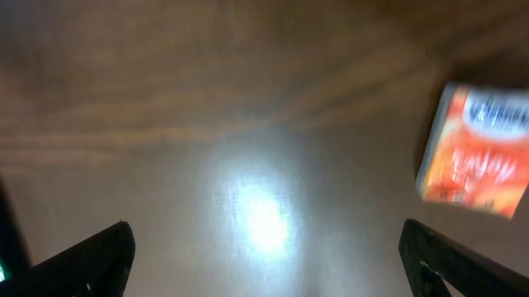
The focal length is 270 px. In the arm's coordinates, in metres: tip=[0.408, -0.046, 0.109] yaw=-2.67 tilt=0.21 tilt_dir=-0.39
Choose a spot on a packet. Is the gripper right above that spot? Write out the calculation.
Packet: pixel (473, 176)
Spot straight below the gripper: (284, 151)
Gap right in the picture ≈ 0.114 m
Gap up in the picture ≈ 0.000 m
Picture right, in the arm's axes = (cos(yaw), sin(yaw)) = (cos(-2.67), sin(-2.67)) = (-0.891, -0.454)
Picture up, in the arm's axes = (-sin(yaw), cos(yaw)) = (0.454, -0.891)
Move = gap right × picture right + gap up × picture up = 0.114 × (-0.891, -0.454) + 0.000 × (0.454, -0.891) = (-0.102, -0.052) m
Goal = tip + move = (0.408, -0.046) + (-0.102, -0.052) = (0.306, -0.098) m
Distance to move = √((-0.102)² + (-0.052)²) = 0.114 m
Lined up (within 0.02 m)? 0.114 ≥ 0.02, so no
